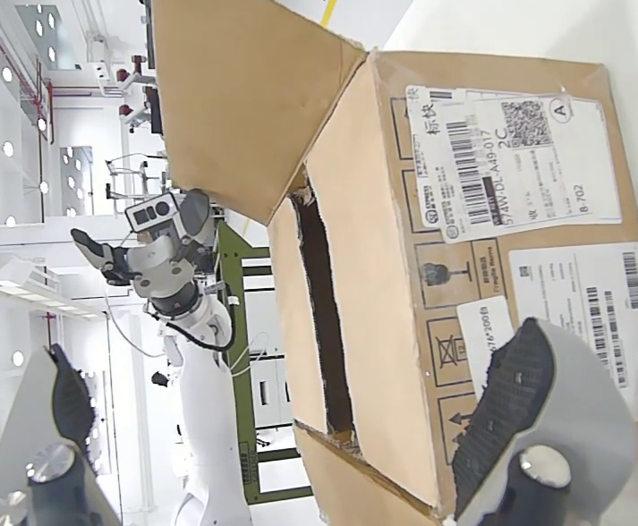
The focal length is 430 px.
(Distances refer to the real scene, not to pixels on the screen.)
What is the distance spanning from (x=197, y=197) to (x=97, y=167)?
698.3 cm

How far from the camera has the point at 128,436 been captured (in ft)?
20.311

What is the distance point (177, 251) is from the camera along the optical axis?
46.3cm

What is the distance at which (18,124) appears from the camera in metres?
6.408

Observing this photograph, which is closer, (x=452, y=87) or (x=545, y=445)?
(x=545, y=445)

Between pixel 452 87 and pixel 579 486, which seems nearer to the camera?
pixel 579 486

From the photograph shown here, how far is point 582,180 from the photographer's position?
0.252 m

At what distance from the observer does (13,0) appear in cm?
574.5

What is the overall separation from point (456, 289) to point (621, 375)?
114 millimetres

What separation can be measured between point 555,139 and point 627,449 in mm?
221

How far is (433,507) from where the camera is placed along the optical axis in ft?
0.654

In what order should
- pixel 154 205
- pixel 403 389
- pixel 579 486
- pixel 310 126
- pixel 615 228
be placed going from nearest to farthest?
pixel 579 486 → pixel 403 389 → pixel 615 228 → pixel 310 126 → pixel 154 205

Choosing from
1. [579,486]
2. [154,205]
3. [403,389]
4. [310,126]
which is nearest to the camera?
[579,486]

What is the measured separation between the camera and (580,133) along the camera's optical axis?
0.259 m

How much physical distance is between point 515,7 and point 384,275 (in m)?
0.258

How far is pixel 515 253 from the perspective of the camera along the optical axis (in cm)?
23.2

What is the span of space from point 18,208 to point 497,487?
25.541 ft

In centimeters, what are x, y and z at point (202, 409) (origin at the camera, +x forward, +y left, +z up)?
(56.1, 16.5, -20.0)

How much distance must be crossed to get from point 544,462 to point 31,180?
312.55 inches

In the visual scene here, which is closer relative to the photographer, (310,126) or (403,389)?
(403,389)

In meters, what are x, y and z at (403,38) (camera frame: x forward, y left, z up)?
(0.518, -0.092, 0.254)

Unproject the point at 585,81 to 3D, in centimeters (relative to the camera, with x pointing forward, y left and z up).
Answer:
(26.9, -15.8, 10.8)

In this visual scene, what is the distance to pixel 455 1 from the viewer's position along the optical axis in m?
0.417
